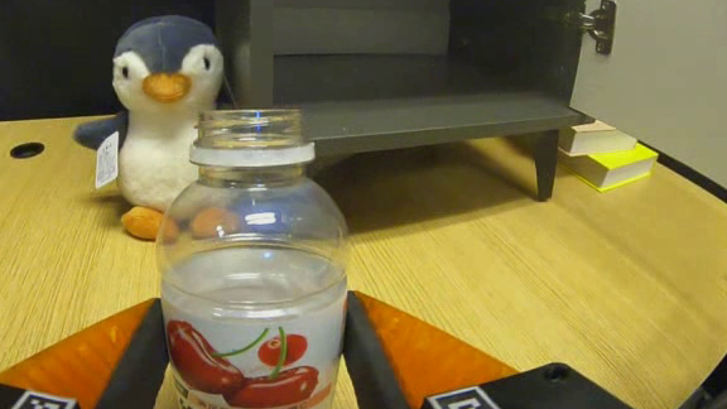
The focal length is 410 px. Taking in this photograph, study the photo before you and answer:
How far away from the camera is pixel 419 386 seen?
0.099 m

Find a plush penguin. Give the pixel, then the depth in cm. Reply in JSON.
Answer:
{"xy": [160, 105], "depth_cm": 27.8}

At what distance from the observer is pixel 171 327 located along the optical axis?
0.118 meters

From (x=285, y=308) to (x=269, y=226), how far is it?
0.093 feet

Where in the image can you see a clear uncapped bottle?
(253, 217)

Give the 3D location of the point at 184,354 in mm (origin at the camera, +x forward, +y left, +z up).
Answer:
(117, 54, -59)

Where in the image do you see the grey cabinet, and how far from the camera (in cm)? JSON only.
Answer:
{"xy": [404, 105], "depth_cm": 34.7}

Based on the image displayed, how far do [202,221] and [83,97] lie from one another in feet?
2.154

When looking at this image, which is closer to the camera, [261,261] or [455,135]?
[261,261]

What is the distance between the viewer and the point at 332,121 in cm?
29.9

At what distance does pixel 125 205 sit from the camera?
15.18 inches

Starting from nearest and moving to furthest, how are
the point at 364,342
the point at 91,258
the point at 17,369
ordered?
1. the point at 17,369
2. the point at 364,342
3. the point at 91,258

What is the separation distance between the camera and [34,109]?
53.5 centimetres

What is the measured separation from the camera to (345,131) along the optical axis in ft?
0.943

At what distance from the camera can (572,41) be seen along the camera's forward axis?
365 millimetres

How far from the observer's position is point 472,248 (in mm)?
393

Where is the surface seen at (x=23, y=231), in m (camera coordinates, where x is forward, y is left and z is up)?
(0.305, 0.335, -0.053)

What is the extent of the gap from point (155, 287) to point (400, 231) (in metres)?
0.236

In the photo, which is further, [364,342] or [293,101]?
[293,101]
